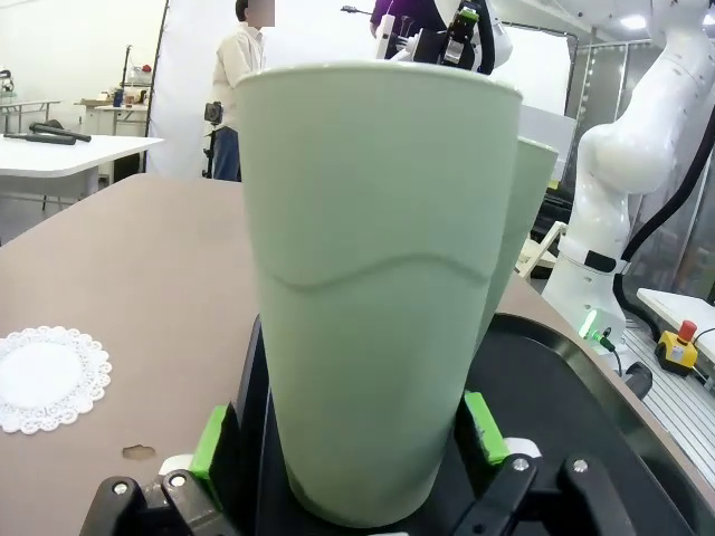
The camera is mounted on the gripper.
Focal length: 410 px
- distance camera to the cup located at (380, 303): 0.086 m
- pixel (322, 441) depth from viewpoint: 0.113 m
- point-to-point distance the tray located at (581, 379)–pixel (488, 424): 0.218 m
